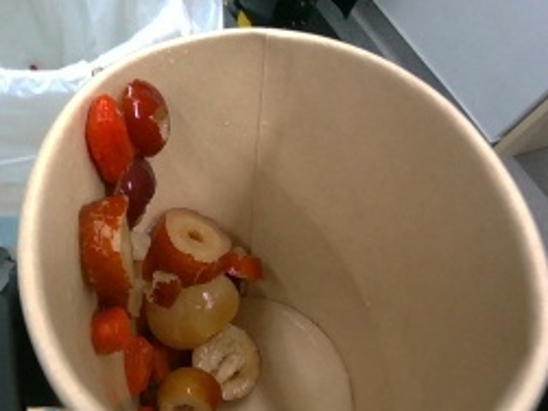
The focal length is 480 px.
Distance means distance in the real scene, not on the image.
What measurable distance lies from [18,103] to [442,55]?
1.61 m

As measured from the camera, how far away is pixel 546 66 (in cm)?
135.5

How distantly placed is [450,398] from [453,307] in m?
0.02

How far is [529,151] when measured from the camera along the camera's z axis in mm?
1686

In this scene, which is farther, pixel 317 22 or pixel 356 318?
pixel 317 22

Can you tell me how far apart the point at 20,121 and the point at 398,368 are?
16.8 cm

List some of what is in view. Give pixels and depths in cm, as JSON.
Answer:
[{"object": "cup", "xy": [400, 200], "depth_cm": 9.9}]

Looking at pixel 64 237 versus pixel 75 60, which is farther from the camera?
pixel 75 60

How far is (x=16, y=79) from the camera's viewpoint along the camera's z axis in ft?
0.57

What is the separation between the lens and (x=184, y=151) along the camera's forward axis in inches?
4.48

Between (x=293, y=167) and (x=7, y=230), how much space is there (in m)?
0.19

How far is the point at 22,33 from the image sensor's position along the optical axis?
1.213 feet

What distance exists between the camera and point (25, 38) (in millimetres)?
374

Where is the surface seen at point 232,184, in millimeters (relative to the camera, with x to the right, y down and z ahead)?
(-12, -6, 135)

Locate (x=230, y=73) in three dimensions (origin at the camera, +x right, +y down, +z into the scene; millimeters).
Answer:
(-10, -29, 102)

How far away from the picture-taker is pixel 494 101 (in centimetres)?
149.7

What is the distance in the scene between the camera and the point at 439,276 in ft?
0.30

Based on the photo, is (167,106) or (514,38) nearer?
(167,106)
